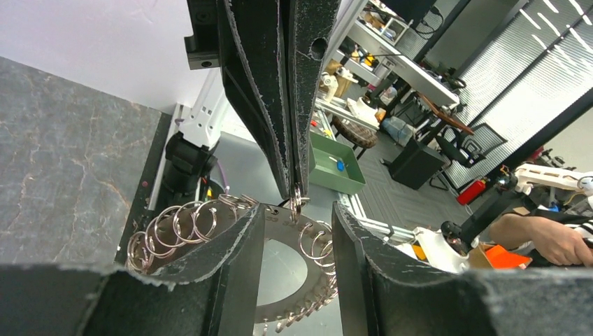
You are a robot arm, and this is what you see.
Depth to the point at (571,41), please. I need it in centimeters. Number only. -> 356.3
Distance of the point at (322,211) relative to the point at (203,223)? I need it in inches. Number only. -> 26.8
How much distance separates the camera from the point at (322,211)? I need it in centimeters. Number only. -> 82.8
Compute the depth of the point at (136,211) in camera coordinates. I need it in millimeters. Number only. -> 541
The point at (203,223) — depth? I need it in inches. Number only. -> 6.4
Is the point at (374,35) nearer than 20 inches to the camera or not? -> nope
